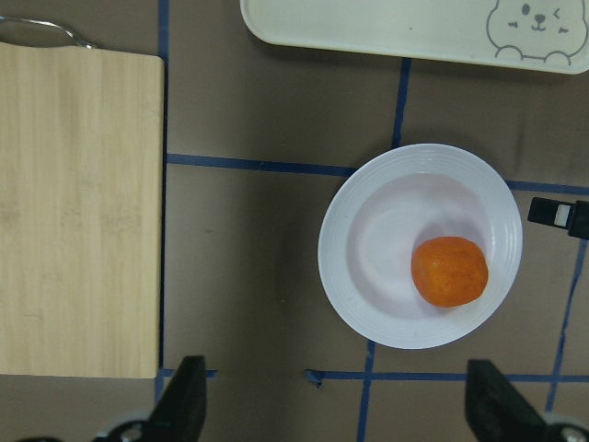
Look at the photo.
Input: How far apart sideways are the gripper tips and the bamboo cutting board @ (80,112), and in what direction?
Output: 21.9 cm left
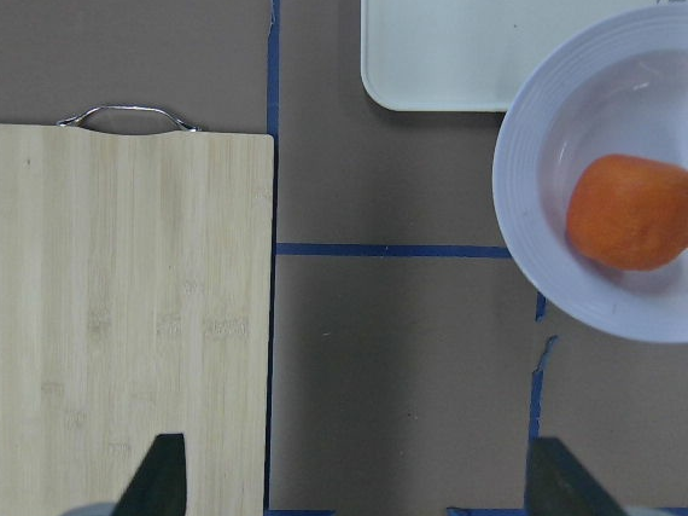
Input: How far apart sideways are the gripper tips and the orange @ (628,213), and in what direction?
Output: 18.7 cm right
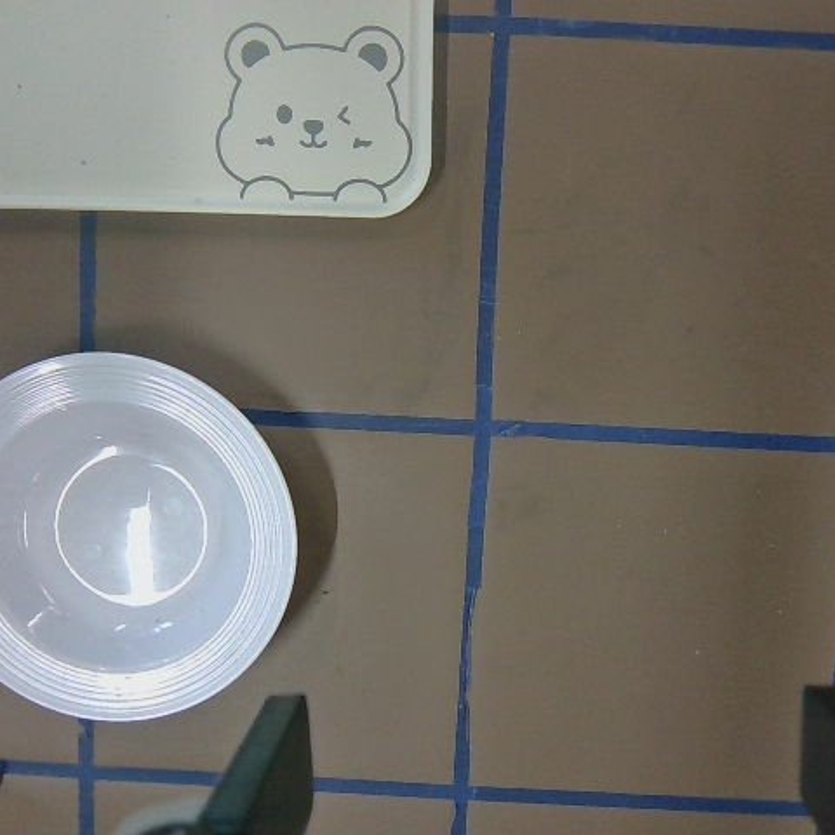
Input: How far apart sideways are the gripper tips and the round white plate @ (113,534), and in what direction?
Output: 24.8 cm left
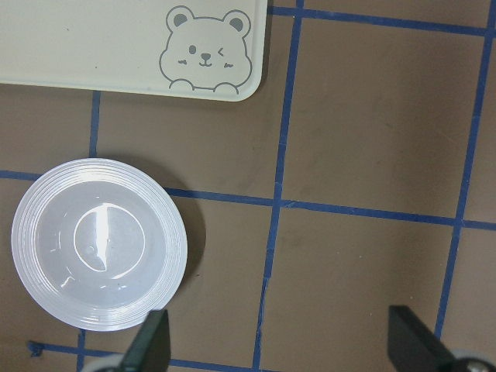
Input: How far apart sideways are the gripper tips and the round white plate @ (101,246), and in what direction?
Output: 21.1 cm left
